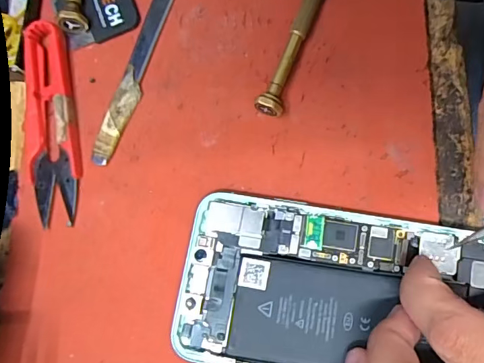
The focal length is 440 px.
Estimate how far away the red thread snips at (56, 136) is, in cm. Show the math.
Opposite edges: (46, 20), (49, 228)
Real span ≈ 10.2 cm
Span in pixels = √((49 − 46)² + (228 − 20)²) = 208 px
Depth = focal length × real span / span in pixels = 440 × 10.2 / 208 = 21.6 cm
